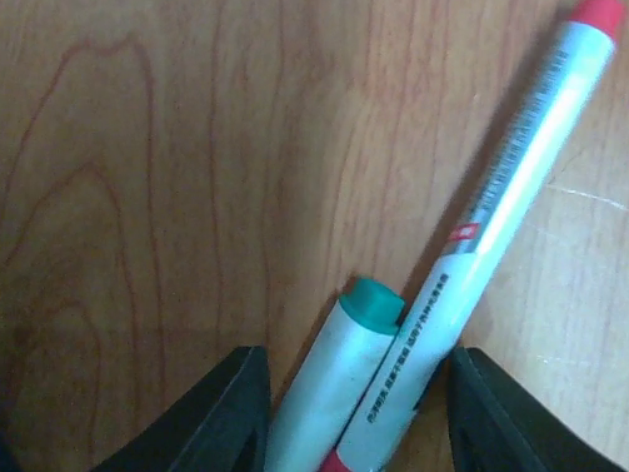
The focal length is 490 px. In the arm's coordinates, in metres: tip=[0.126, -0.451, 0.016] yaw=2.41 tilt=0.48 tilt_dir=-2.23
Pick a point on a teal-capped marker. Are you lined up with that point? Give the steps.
Teal-capped marker: pixel (349, 349)
Spot straight below the gripper: (360, 378)
Error right in the image ≈ -0.002 m
Error up in the image ≈ 0.006 m
Image right, in the arm's axes = (cos(yaw), sin(yaw)) = (cos(2.41), sin(2.41)) = (-0.744, 0.668)
Image up, in the arm's axes = (-sin(yaw), cos(yaw)) = (-0.668, -0.744)
Move = error right * image right + error up * image up = -0.002 * (-0.744, 0.668) + 0.006 * (-0.668, -0.744) = (-0.003, -0.006) m
Goal = tip + move = (0.126, -0.451) + (-0.003, -0.006) = (0.123, -0.457) m
Distance to move = sqrt((-0.003)^2 + (-0.006)^2) = 0.007 m
Lined up (within 0.02 m)? 0.007 < 0.02, so yes
